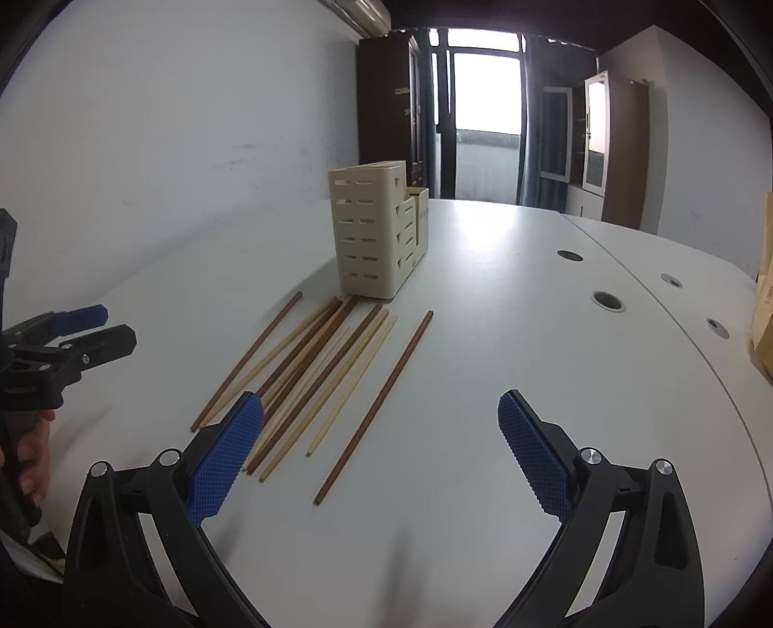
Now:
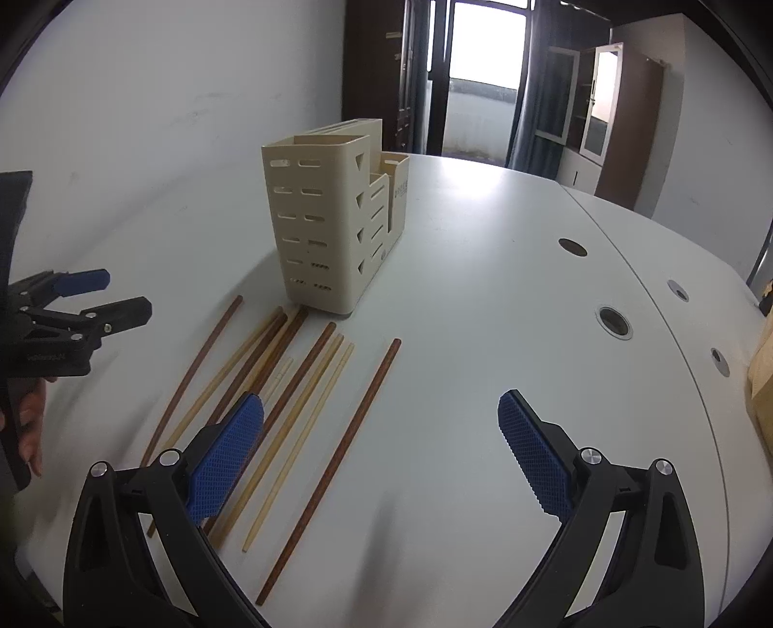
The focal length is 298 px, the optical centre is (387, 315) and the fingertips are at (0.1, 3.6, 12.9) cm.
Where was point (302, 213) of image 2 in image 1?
[358, 218]
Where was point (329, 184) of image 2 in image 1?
[378, 195]
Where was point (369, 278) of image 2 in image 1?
[404, 278]
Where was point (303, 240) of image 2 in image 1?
[357, 239]
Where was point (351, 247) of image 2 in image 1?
[393, 244]
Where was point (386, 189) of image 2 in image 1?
[414, 209]
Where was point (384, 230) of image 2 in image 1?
[413, 242]
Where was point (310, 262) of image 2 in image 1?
[362, 256]
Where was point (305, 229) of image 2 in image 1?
[359, 229]
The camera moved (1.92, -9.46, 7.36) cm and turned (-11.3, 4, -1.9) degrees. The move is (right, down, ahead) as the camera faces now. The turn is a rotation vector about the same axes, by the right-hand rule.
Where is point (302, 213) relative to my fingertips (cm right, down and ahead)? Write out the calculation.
Same point in image 1: (358, 218)
Lens distortion: small
Corrected for the turn = (358, 218) rotated by (11.3, -4, 1.9) degrees = (338, 145)
Disparity in y = 145 - 213 = -68 px
Pixels from centre = 145 - 315 = -170 px
Depth = (focal length · move down - pixels from centre · move ahead) / disparity = (298 · (-9.46) - (-170) · 7.36) / (-68) = (-2819.08 - (-1251.2)) / (-68) = -1567.88 / (-68) = 23.1 cm
Right of the camera ≈ -7.1 cm
Down from the camera ≈ -8.5 cm
From the fingertips = (right, down, depth) - fingertips = (-7.1, -8.5, 23.1) - (0.1, 3.6, 12.9) = (-7.2, -12.1, 10.2) cm
Between the fingers? no
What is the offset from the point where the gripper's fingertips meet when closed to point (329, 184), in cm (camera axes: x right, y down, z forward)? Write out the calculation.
Same point in image 1: (378, 195)
Lens distortion: small
Corrected for the turn = (378, 195) rotated by (11.3, -4, 1.9) degrees = (360, 118)
Disparity in y = 118 - 184 = -66 px
Pixels from centre = 118 - 315 = -197 px
Depth = (focal length · move down - pixels from centre · move ahead) / disparity = (298 · (-9.46) - (-197) · 7.36) / (-66) = (-2819.08 - (-1449.92)) / (-66) = -1369.16 / (-66) = 20.7 cm
Right of the camera ≈ -4.4 cm
Down from the camera ≈ -9.9 cm
From the fingertips = (right, down, depth) - fingertips = (-4.4, -9.9, 20.7) - (0.1, 3.6, 12.9) = (-4.5, -13.5, 7.8) cm
Between the fingers? no
